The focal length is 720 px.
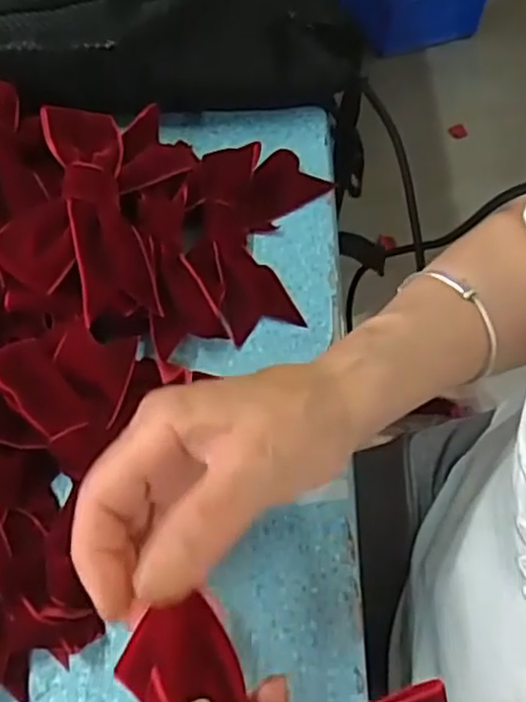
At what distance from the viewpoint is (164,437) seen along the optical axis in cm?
26.7

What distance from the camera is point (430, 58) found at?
58.63 inches

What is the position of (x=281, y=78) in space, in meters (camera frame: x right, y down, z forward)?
(0.012, -0.175, 0.455)

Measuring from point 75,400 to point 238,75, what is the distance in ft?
0.77

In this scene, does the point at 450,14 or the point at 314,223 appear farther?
the point at 450,14

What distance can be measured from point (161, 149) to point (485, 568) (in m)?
0.28

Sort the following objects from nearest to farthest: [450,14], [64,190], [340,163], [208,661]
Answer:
[208,661], [64,190], [340,163], [450,14]

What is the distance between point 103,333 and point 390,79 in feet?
4.15

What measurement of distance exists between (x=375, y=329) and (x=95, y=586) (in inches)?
6.09

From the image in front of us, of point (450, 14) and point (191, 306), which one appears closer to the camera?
point (191, 306)

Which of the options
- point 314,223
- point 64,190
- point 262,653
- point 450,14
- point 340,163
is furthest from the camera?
point 450,14

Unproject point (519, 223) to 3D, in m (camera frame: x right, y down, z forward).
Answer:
(0.132, -0.066, 0.373)

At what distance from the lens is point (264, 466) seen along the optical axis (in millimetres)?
251

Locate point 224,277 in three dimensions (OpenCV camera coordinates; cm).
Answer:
(-2.2, -4.1, 39.9)

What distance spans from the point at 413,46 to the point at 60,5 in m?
1.24

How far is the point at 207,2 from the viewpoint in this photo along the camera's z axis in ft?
1.39

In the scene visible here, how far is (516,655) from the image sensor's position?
0.30 metres

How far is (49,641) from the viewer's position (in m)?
0.31

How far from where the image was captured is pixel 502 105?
4.745 ft

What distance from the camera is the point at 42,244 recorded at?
13.65 inches

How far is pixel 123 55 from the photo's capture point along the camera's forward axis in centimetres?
42.3

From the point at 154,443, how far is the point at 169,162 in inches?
7.85

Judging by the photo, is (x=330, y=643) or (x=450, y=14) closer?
(x=330, y=643)
